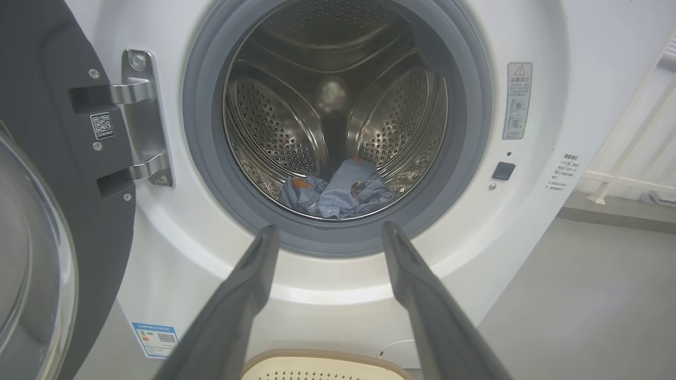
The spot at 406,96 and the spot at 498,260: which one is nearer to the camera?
The spot at 498,260
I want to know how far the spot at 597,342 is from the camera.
Roughly 69 cm
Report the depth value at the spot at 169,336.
Roughly 42 cm
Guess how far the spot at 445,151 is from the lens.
Roughly 33 cm
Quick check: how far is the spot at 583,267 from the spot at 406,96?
Roughly 104 cm
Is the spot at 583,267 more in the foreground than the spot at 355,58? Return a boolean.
False
